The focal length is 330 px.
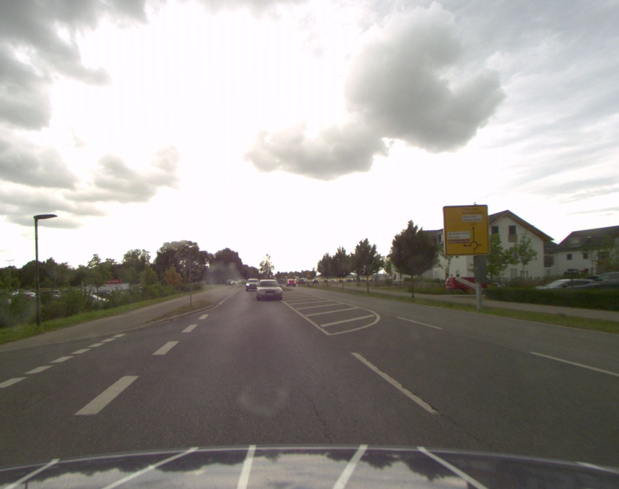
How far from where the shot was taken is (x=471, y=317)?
14.4 meters

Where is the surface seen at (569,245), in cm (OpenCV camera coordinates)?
(4875, 93, 7353)

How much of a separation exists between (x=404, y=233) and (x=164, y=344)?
26.2m

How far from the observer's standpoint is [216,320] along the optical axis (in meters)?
12.1

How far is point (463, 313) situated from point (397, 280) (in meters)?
45.9

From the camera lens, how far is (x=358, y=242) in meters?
42.5

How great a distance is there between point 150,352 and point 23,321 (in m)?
9.98

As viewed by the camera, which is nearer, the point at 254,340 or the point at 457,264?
the point at 254,340

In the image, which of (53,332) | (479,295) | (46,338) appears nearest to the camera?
(46,338)

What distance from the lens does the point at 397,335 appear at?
30.8 ft

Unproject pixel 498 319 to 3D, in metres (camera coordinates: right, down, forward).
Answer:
(7.04, 2.96, 13.83)

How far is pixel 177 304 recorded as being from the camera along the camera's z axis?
2210 centimetres

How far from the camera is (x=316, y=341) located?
27.4 ft

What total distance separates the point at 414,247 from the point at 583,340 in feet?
69.1

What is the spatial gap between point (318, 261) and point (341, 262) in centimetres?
1321

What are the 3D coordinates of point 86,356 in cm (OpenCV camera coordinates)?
(-507, 251, 648)

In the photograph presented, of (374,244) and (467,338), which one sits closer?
(467,338)

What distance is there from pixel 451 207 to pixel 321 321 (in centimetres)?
1201

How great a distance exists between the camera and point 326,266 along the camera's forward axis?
2561 inches

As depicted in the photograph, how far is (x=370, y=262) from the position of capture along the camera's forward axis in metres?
41.7

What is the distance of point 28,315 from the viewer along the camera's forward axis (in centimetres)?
1182

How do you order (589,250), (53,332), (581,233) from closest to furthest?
1. (53,332)
2. (589,250)
3. (581,233)

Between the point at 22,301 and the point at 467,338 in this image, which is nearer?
the point at 467,338
